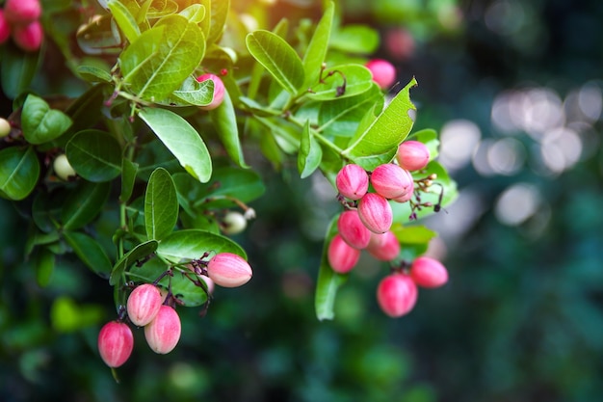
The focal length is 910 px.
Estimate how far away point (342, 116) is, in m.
0.398
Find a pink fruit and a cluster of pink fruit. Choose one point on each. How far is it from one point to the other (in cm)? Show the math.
Pink fruit: pixel (164, 331), depth ≈ 35.7 cm
Cluster of pink fruit: pixel (379, 224), depth ≈ 35.8 cm
Difference across the image ≈ 9.4 cm
Depth difference = 35.8 - 35.7 = 0.1 cm
Distance = √(difference across the image² + depth difference²) = √(9.4² + 0.1²) = 9.4 cm
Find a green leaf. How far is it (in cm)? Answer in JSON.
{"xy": [327, 280], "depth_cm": 42.0}
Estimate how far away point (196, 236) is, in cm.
37.1
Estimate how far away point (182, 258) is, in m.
0.372
